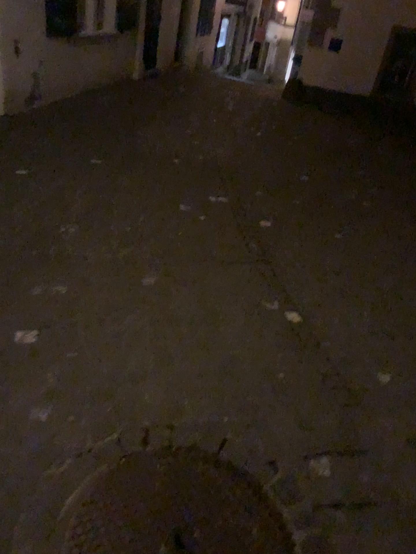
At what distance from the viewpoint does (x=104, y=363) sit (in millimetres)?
2113

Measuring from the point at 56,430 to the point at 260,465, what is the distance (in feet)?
2.54

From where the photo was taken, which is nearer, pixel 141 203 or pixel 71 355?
pixel 71 355

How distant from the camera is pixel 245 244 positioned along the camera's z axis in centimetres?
363

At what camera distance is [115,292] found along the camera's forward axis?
270 cm

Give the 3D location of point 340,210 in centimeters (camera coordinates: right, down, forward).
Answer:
(133, -61, 459)

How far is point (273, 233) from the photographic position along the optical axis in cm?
389

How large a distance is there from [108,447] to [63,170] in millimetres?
3265

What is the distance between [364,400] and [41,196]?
9.53ft

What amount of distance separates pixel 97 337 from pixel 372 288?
194cm

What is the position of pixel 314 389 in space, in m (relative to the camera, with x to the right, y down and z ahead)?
(0.51, 0.56, 2.18)

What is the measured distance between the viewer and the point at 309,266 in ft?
11.2

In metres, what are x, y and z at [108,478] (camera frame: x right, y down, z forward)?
(-0.34, 0.70, 1.56)

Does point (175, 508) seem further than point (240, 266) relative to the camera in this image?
No

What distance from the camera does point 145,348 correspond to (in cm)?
226

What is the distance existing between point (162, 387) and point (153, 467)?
437 mm

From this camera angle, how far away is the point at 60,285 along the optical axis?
8.81 ft

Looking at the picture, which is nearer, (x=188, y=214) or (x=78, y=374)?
(x=78, y=374)

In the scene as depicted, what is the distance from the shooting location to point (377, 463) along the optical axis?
5.97ft

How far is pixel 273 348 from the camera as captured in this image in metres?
2.43

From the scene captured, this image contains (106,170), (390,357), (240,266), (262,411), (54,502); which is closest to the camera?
(54,502)

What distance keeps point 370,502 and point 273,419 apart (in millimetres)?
477

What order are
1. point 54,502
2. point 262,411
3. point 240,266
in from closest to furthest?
point 54,502 → point 262,411 → point 240,266
